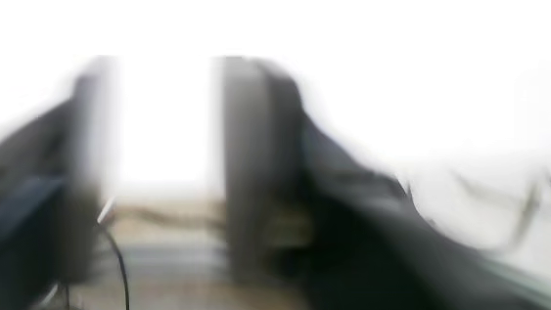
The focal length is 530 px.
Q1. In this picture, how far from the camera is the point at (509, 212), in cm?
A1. roughly 17.6 centimetres

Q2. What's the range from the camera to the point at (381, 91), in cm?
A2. roughly 16.4 centimetres

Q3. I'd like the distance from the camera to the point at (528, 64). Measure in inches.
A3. roughly 6.6 inches

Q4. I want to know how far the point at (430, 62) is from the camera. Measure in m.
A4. roughly 0.165 metres

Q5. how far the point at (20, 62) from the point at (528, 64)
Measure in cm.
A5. roughly 15.1 centimetres

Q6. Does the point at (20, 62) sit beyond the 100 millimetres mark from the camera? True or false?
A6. true

